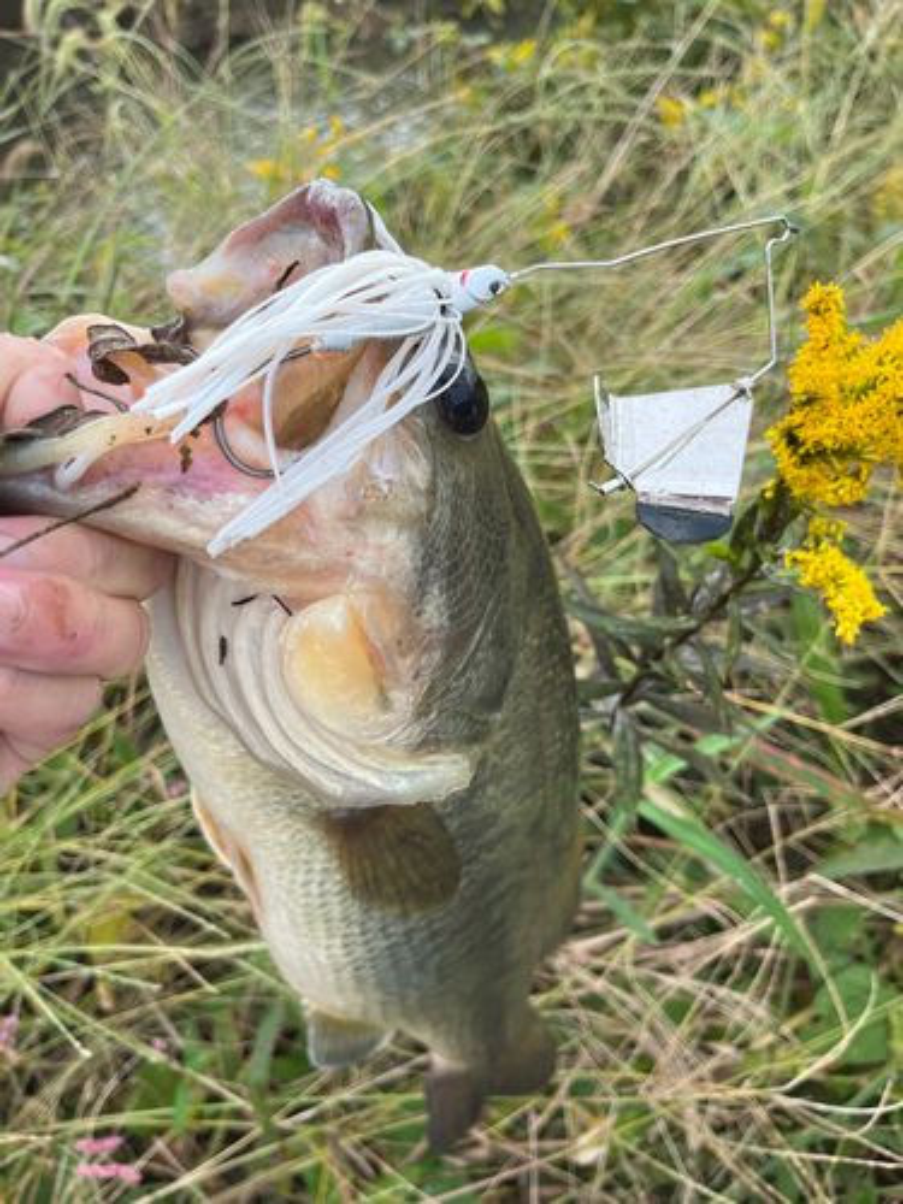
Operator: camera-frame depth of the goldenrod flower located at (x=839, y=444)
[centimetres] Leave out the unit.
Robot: 25.0
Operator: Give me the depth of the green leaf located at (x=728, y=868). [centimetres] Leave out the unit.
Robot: 41.8
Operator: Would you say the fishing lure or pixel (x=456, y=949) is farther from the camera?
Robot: pixel (x=456, y=949)
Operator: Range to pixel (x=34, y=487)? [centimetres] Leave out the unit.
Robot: 21.2
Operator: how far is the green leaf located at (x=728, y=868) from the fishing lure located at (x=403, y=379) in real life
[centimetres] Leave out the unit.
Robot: 26.9
